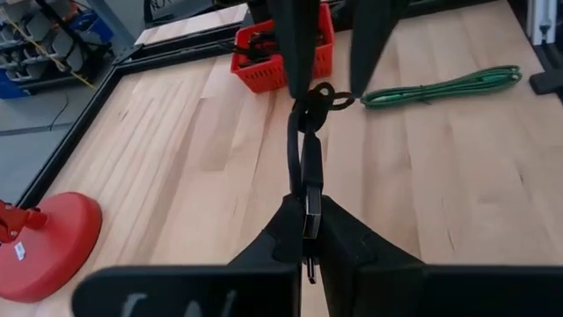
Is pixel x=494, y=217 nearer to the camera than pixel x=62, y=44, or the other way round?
pixel x=494, y=217
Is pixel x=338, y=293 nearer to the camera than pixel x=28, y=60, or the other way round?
pixel x=338, y=293
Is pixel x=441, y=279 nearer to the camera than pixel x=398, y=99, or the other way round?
pixel x=441, y=279
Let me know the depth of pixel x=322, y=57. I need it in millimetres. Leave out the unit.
392
